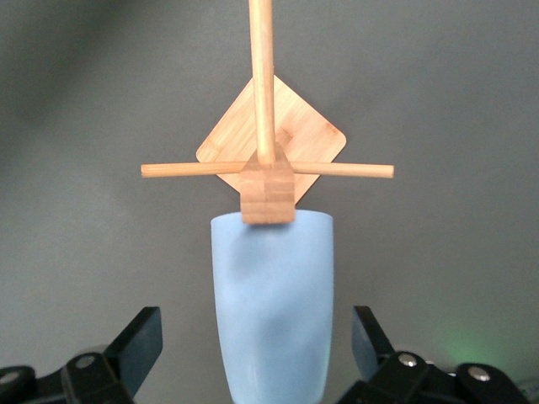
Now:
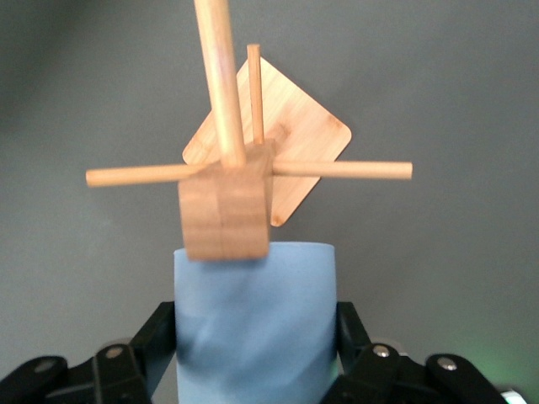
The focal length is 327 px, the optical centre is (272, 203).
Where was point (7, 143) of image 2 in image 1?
[36, 139]
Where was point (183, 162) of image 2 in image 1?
[197, 161]
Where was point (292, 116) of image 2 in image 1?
[294, 123]
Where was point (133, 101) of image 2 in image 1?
[153, 105]
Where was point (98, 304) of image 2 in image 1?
[113, 288]
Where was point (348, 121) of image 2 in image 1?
[343, 128]
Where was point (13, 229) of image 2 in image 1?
[37, 217]
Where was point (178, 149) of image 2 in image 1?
[192, 149]
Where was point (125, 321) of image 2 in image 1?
[137, 304]
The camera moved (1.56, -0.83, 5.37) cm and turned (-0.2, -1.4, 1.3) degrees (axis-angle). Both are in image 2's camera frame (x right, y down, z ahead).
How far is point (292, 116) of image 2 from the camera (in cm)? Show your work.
Same point in image 1: (294, 123)
Lens distortion: small
Without the rotation = (294, 123) rotated by (0.2, 1.4, -1.3) degrees = (300, 121)
Shift in x = 300 - 292 = 8 px, too small to triangulate
Depth by eye ≈ 40.9 cm
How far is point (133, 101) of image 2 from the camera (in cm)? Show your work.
Same point in image 1: (153, 105)
Lens distortion: small
Without the rotation = (153, 105) rotated by (0.2, 1.4, -1.3) degrees = (160, 107)
Shift in x = 160 - 133 = 27 px
Pixels from centre = 160 - 272 = -112 px
Depth = (focal length × move right - pixels from centre × move ahead) / shift = (327 × 1.56 - (-112) × 5.37) / 27 = (510.12 - (-601.44)) / 27 = 1111.56 / 27 = 41.2 cm
